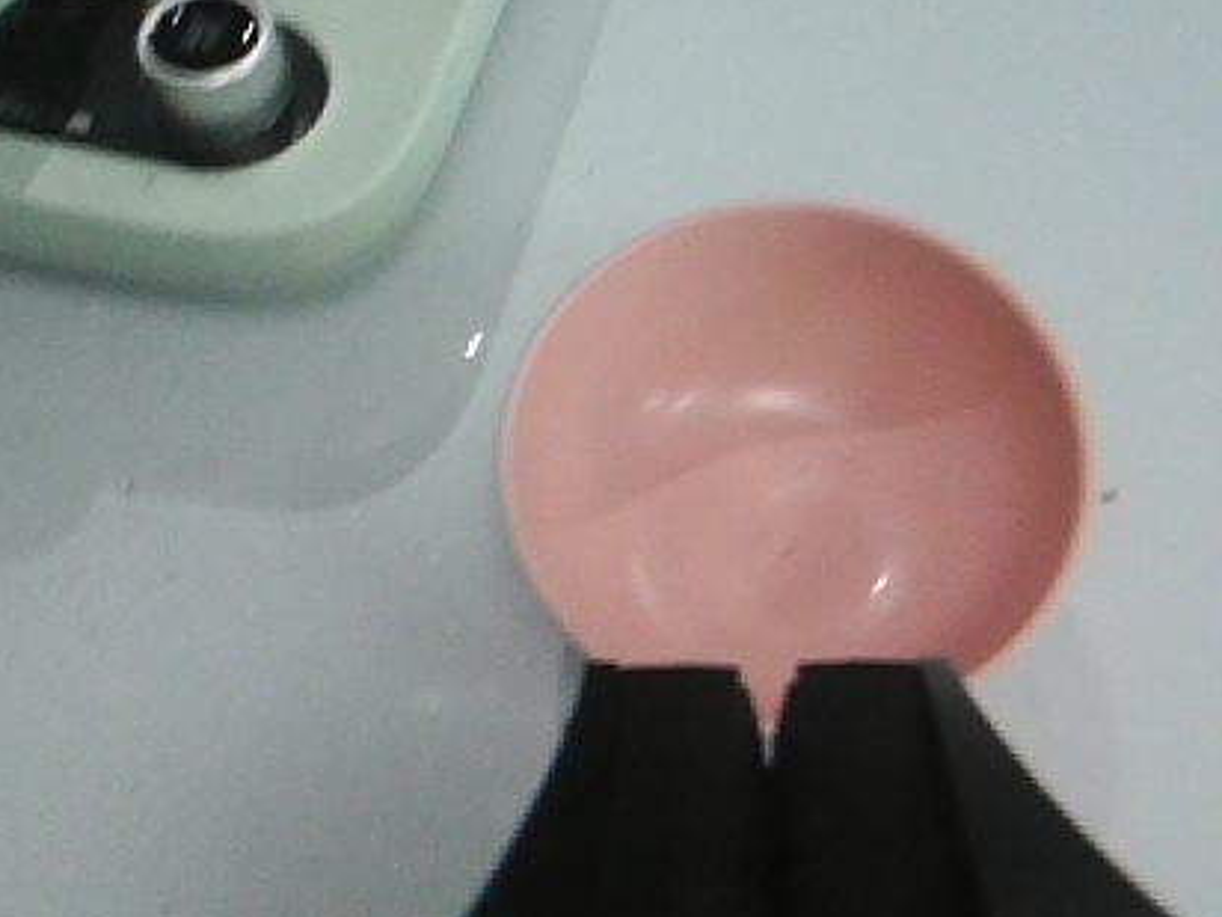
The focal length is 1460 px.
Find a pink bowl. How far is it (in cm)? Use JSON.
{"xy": [793, 440], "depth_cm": 38.4}
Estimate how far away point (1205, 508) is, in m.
0.393
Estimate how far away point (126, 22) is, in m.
0.378
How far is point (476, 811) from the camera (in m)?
0.342
